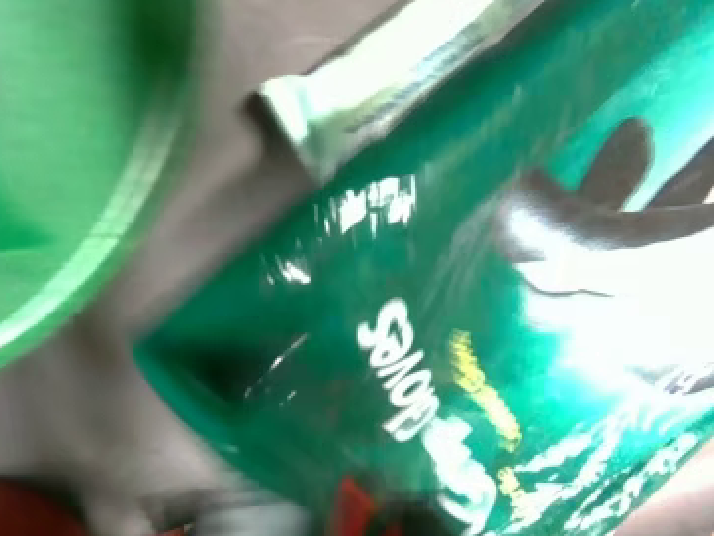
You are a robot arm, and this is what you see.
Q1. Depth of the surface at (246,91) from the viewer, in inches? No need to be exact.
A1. 5 in

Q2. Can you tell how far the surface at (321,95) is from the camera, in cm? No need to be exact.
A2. 11 cm

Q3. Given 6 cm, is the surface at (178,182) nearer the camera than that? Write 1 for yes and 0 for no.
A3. 0

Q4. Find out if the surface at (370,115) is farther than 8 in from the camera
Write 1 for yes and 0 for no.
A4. 0

